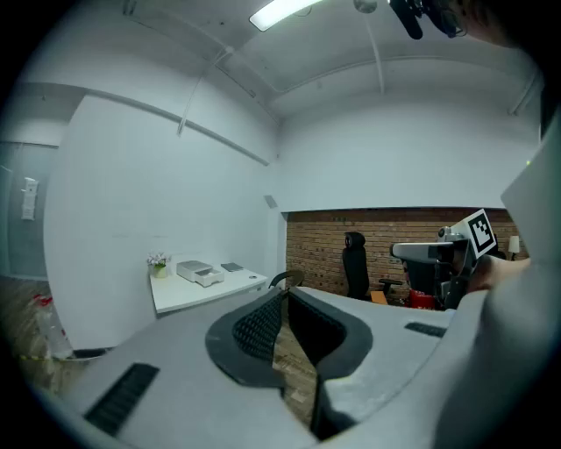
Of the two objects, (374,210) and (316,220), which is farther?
(316,220)

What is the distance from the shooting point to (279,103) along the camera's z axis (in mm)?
1765

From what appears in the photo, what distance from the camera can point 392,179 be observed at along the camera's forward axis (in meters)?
1.186

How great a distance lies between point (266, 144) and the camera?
1853 millimetres

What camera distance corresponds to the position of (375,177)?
128.8 cm

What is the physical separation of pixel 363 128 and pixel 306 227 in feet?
5.205

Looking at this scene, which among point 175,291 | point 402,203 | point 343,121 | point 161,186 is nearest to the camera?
point 175,291

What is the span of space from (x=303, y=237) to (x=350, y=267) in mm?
910

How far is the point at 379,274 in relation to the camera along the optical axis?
127.2 centimetres

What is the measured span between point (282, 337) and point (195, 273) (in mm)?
1169

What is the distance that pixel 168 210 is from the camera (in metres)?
0.943

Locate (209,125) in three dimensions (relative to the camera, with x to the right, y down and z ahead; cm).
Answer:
(-76.4, -104.6, 112.8)

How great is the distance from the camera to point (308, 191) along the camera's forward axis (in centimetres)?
173.3

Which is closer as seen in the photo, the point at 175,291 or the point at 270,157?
the point at 175,291

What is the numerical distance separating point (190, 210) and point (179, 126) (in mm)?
843

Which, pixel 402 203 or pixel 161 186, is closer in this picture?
pixel 161 186

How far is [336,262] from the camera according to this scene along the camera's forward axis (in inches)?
62.90

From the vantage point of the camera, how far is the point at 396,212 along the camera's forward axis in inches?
48.54

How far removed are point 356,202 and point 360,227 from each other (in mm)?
317

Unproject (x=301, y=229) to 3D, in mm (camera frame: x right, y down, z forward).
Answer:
(304, 88, 1933)

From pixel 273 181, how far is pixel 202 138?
1.090m

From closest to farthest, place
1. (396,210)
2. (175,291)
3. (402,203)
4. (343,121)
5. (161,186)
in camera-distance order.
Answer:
(175,291) < (161,186) < (402,203) < (396,210) < (343,121)

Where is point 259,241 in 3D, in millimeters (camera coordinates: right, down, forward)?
(-314, 257, 1834)
